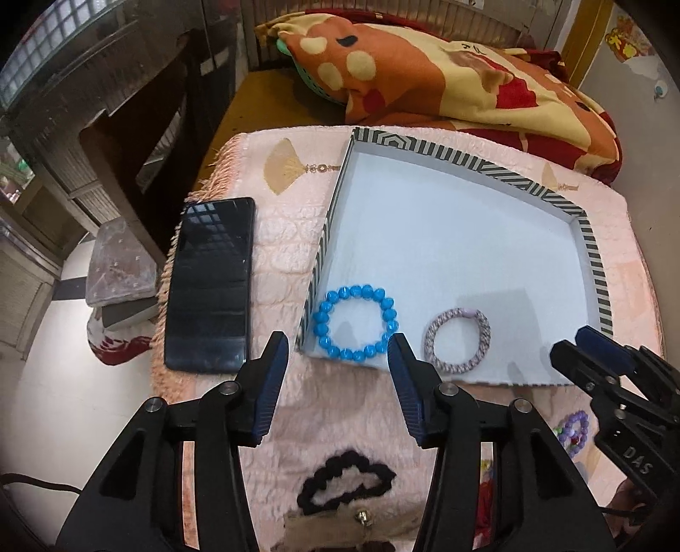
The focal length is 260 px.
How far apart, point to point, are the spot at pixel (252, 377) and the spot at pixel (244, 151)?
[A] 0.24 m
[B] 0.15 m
[A]
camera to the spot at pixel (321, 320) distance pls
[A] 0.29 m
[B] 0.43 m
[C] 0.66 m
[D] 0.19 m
[D]
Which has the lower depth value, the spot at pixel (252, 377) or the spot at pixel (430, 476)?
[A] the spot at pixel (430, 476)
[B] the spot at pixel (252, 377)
[B]
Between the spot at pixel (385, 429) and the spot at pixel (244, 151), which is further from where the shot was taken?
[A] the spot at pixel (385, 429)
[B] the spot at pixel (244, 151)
[B]
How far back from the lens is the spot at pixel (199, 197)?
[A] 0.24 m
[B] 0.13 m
[A]
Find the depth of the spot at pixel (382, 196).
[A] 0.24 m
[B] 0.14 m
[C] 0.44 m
[A]
